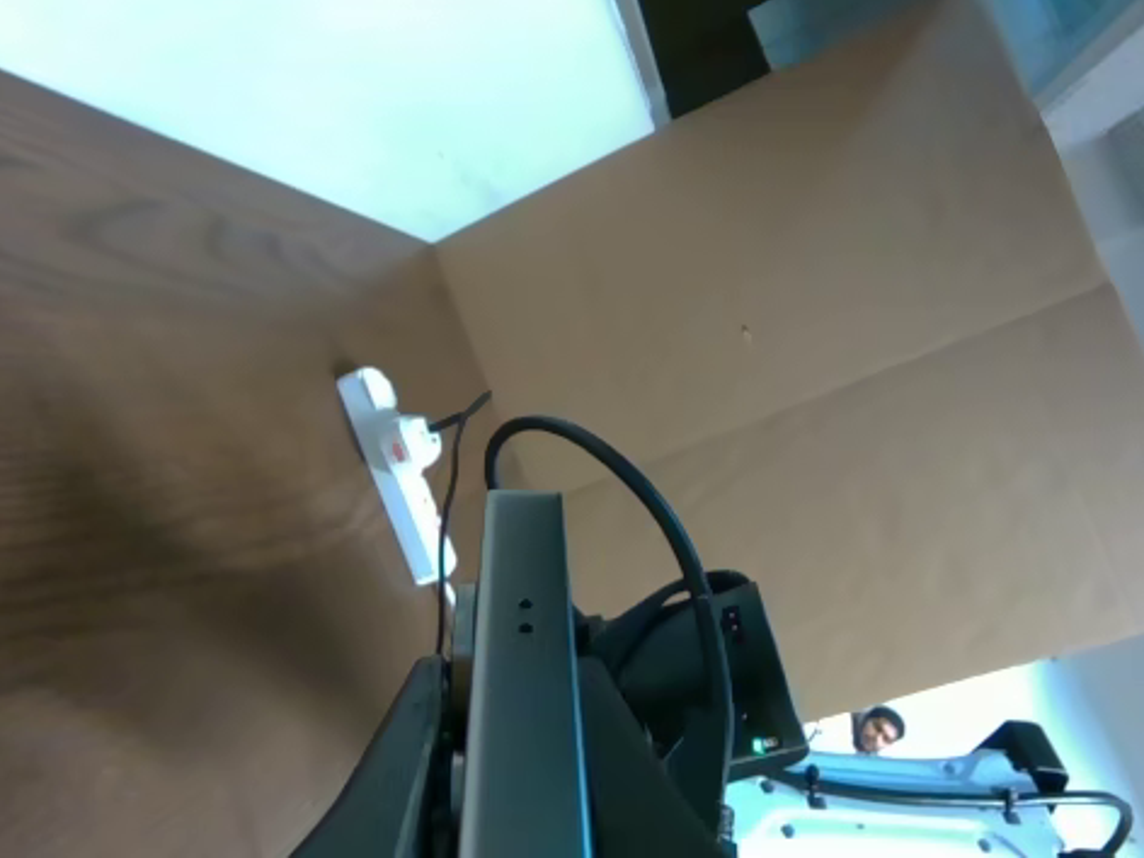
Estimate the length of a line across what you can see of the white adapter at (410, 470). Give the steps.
True size: about 20.7 cm
Edges: (370, 370), (451, 570)
Size in the image = sqrt((451 - 370)^2 + (570 - 370)^2) = 216 px
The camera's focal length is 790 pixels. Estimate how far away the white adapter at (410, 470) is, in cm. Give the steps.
Distance = focal length * true size / size in the image = 790 * 20.7 / 216 = 75.7 cm
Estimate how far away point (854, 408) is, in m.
0.993
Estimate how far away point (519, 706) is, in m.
0.076
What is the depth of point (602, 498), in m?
1.107
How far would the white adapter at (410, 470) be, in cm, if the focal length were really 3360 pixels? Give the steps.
Distance = focal length * true size / size in the image = 3360 * 20.7 / 216 = 322.0 cm
